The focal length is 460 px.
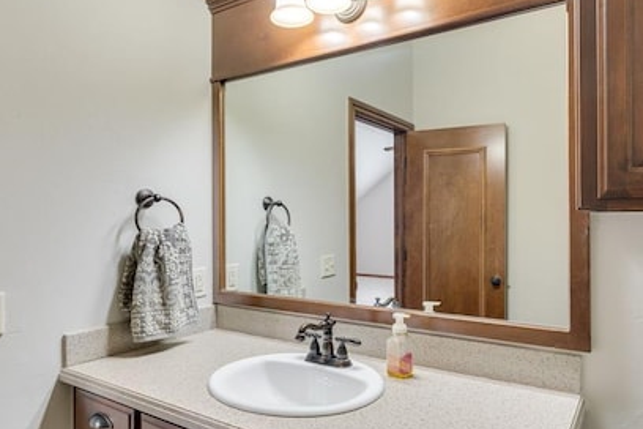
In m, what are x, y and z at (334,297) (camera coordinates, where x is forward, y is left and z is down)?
(1.60, -0.06, 0.29)

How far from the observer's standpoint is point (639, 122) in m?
0.73

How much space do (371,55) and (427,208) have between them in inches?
21.0

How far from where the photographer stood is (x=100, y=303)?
1.56 m

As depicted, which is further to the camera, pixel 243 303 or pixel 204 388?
pixel 243 303

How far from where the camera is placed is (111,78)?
158 centimetres

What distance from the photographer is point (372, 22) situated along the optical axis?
4.66ft

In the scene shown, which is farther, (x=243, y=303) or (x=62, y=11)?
(x=243, y=303)

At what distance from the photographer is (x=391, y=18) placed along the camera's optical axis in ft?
4.52

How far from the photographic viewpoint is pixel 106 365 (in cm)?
147

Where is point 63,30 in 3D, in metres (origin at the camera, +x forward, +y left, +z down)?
(1.48, 0.75, -0.54)

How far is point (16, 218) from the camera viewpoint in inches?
54.4

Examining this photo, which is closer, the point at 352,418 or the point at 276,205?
the point at 352,418

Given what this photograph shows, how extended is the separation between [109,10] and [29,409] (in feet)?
4.02

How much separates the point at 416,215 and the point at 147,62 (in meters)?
1.07

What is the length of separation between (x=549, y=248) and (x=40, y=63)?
1.51 metres

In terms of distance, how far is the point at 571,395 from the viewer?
104 cm

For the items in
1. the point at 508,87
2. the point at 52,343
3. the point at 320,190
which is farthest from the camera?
the point at 320,190

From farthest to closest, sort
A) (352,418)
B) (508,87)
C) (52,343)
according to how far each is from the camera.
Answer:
(52,343)
(508,87)
(352,418)

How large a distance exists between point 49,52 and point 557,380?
5.47 ft

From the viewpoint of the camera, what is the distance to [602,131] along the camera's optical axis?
2.51 ft

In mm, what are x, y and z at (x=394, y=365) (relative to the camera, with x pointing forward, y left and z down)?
(1220, -203, 406)

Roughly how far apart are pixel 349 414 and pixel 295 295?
0.72 metres
